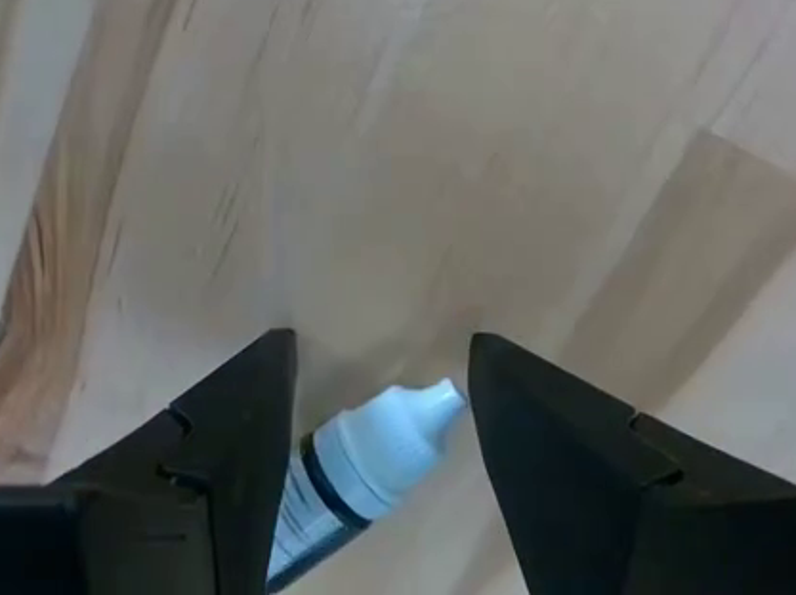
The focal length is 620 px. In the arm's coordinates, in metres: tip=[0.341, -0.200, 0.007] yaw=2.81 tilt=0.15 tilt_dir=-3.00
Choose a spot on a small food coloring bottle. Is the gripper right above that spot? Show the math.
Small food coloring bottle: at (359, 470)
Spot straight below the gripper: (387, 355)
Gap right in the picture: about -0.006 m
Gap up in the picture: about -0.019 m
Picture right, in the arm's axes = (cos(yaw), sin(yaw)) = (cos(2.81), sin(2.81)) = (-0.946, 0.326)
Picture up, in the arm's axes = (-sin(yaw), cos(yaw)) = (-0.326, -0.946)
Move = gap right * picture right + gap up * picture up = -0.006 * (-0.946, 0.326) + (-0.019) * (-0.326, -0.946) = (0.012, 0.016) m
New position = tip + move = (0.341, -0.200) + (0.012, 0.016) = (0.353, -0.184) m
Length of the move = sqrt(0.012^2 + 0.016^2) = 0.02000 m
Lined up (within 0.02 m)? 0.02000 >= 0.02, so no
